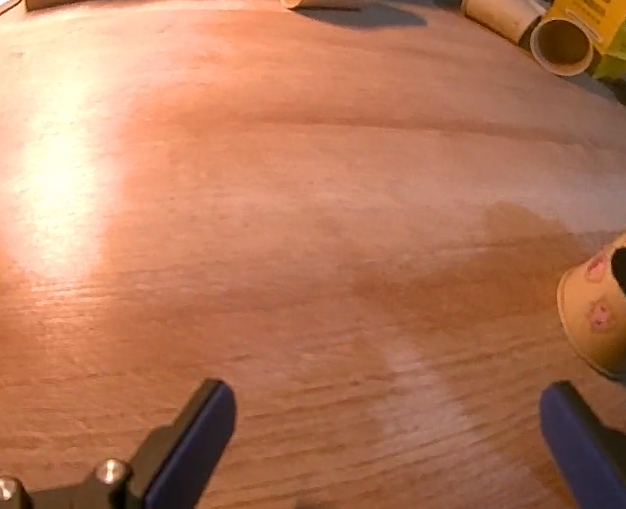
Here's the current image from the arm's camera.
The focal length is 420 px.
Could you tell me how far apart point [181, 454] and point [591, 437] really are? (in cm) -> 9.3 cm or so.
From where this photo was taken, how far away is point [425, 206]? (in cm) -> Somewhere near 22.2 cm.
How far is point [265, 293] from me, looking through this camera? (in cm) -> It's roughly 17.3 cm from the lens.
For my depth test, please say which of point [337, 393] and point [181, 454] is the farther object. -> Point [337, 393] is the more distant one.
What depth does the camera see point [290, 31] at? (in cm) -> That's 32.0 cm.
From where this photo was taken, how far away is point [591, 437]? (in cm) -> The camera is 7.3 cm from point [591, 437].
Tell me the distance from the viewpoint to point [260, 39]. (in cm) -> 30.3 cm, roughly.
